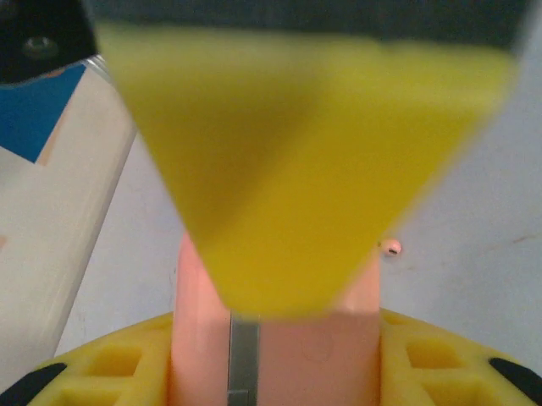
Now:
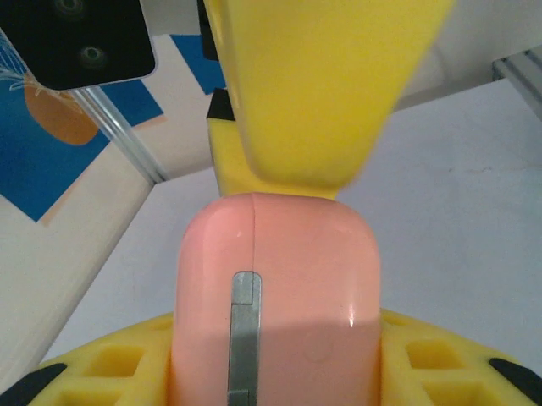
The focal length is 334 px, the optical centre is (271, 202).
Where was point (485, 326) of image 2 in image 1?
[495, 186]
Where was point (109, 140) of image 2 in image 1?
[86, 67]
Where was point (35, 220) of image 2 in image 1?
[33, 160]
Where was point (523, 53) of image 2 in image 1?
out of view
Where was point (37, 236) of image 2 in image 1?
[38, 175]
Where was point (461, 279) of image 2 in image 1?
[470, 143]
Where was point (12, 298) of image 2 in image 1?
[35, 235]
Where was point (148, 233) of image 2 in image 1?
[148, 156]
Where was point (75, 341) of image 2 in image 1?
[103, 265]
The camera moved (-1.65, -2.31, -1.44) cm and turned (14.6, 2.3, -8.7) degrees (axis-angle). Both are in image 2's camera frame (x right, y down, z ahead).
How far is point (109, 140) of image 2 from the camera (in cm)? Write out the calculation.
In image 1: (86, 67)
Lens distortion: small
With the camera's turn undone = (86, 67) rotated by (-14.6, -2.3, 8.7) degrees = (98, 131)
Disparity in x = 98 - 109 = -11 px
Pixels from centre = 98 - 271 = -173 px
Depth = (focal length * move right - pixels from centre * move ahead) / disparity = (334 * (-1.65) - (-173) * (-1.44)) / (-11) = (-551.1 - 249.12) / (-11) = -800.22 / (-11) = 72.7 cm
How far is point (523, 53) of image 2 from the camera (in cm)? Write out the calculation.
In image 1: out of view, so can't triangulate
Estimated depth ~ 51.2 cm
